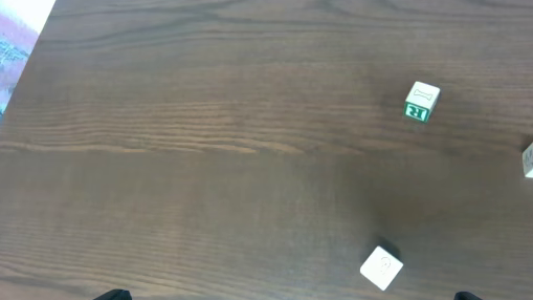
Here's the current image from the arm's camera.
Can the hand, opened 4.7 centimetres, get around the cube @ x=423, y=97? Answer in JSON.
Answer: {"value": true}
